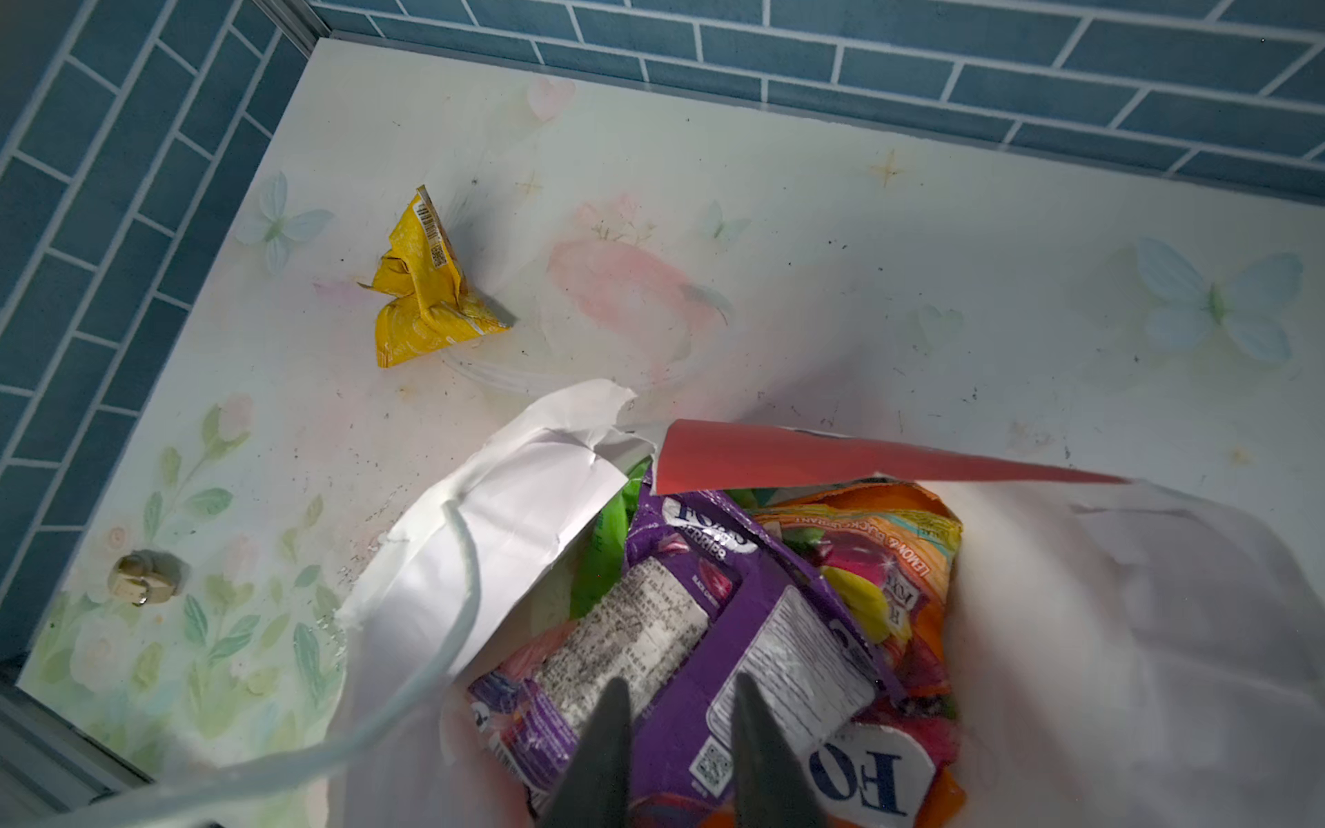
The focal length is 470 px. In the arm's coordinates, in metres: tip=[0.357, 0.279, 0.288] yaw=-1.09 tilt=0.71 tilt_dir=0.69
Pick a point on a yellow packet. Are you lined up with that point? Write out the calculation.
Yellow packet: pixel (435, 314)
Where the gripper would land if it went straight down: (705, 635)
Error right in the picture ~ -0.230 m
Error up in the picture ~ 0.202 m
Picture right, in the arm's axes = (cos(yaw), sin(yaw)) = (cos(-1.09), sin(-1.09)) = (0.462, -0.887)
Picture up, in the arm's axes = (-sin(yaw), cos(yaw)) = (0.887, 0.462)
Move = error right * picture right + error up * picture up = -0.230 * (0.462, -0.887) + 0.202 * (0.887, 0.462) = (0.073, 0.297) m
New position = tip + move = (0.357, 0.279) + (0.073, 0.297) = (0.430, 0.576) m
Length of the move = sqrt(0.073**2 + 0.297**2) = 0.306 m
Lined up (within 0.02 m)? 0.306 >= 0.02, so no
